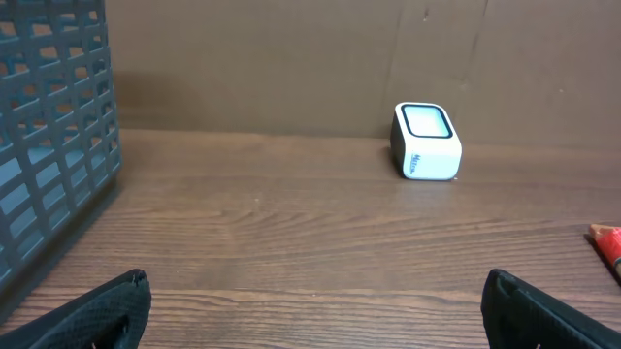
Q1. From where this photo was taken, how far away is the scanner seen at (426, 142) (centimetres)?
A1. 48 centimetres

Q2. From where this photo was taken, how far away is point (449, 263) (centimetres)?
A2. 34 centimetres

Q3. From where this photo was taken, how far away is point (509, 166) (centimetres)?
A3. 56 centimetres

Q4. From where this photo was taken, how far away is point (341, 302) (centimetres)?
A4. 29 centimetres

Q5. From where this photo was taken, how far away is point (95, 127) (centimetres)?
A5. 33 centimetres

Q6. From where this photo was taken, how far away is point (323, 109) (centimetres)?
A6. 61 centimetres

